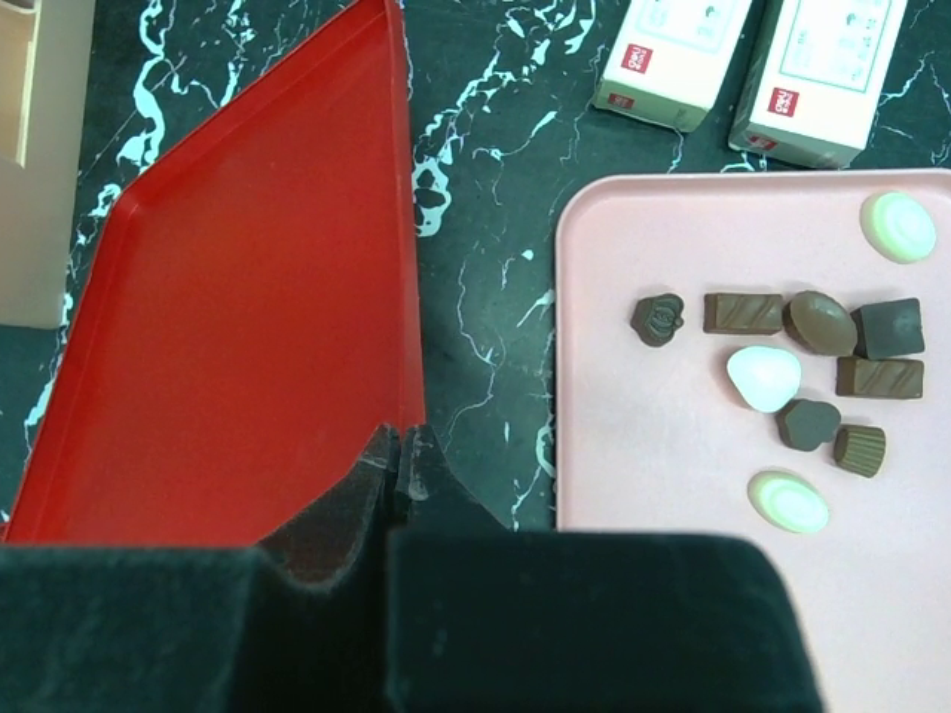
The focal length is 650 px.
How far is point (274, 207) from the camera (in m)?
0.255
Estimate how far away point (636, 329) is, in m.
0.336
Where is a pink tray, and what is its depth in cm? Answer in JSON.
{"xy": [901, 580], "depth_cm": 32.3}
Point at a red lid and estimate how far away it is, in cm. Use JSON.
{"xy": [239, 370], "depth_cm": 22.0}
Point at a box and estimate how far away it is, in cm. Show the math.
Location: (664, 73)
Edge pixels: (620, 34), (726, 73)
Span in the image = √((726 − 620)² + (73 − 34)²) = 113 px
Actual span ≈ 5.4 cm
Distance from the camera = focal length × actual span / span in the image = 650 × 5.4 / 113 = 31.1 cm
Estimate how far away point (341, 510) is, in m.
0.092
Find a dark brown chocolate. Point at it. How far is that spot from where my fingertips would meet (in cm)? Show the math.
Where the fingertips would meet: at (402, 439), depth ≈ 14.9 cm
Dark brown chocolate: at (739, 312), depth ≈ 32.0 cm
Ahead = object depth − fingertip depth = 32.0 − 14.9 = 17.1 cm
Right of the fingertips ≈ 15.9 cm
Down from the fingertips ≈ -4.3 cm
Total distance = √(ahead² + right² + down²) = √(17.1² + 15.9² + (-4.3)²) = 23.7 cm
